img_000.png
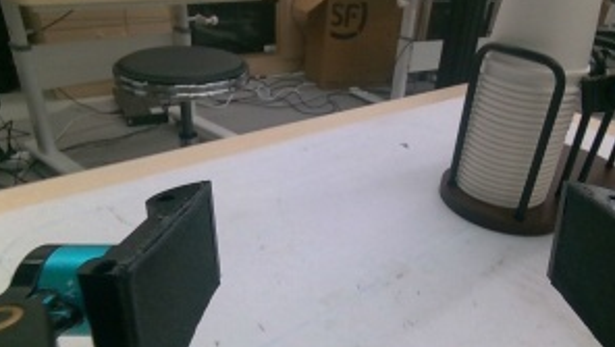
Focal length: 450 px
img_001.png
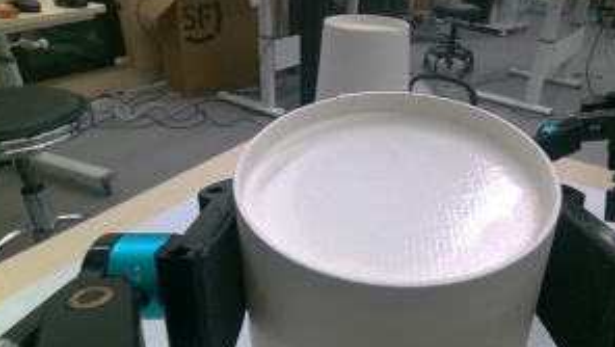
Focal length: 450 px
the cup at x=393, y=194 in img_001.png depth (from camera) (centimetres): 8.5
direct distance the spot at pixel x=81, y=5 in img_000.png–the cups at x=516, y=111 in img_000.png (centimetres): 119.7
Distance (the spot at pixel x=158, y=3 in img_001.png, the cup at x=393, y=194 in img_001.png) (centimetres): 265.3
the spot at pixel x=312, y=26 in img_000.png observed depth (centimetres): 270.8
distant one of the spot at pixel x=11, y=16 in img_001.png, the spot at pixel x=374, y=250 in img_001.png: spot at pixel x=11, y=16 in img_001.png
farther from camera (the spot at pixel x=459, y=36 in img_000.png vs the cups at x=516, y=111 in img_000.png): spot at pixel x=459, y=36 in img_000.png
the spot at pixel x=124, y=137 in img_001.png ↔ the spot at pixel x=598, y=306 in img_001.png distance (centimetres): 224.2
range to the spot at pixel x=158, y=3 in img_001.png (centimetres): 246.0
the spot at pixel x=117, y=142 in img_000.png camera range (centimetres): 194.2
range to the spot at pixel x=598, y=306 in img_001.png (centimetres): 7.3
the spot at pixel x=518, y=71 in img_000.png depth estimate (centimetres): 29.9
